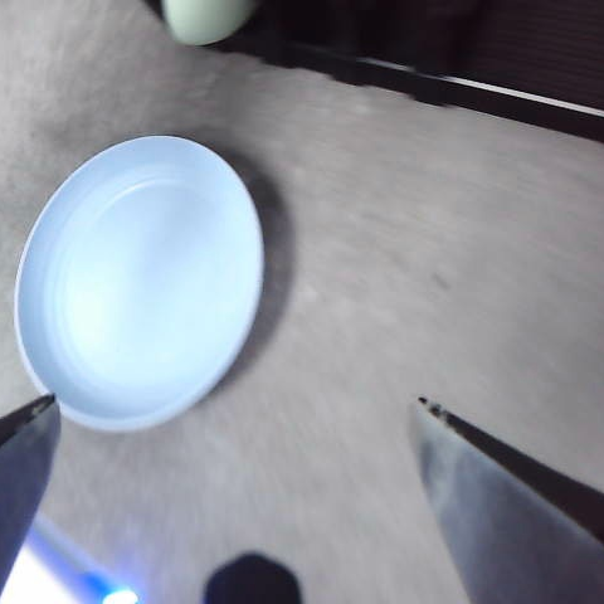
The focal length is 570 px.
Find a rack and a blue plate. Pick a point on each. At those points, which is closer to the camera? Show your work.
Rack: at (537, 95), depth ≈ 29.5 cm
Blue plate: at (141, 277), depth ≈ 40.0 cm
Depths: 29.5 < 40.0
Closer: rack
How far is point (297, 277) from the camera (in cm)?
35.4
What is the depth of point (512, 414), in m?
0.286
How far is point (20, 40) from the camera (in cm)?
51.7
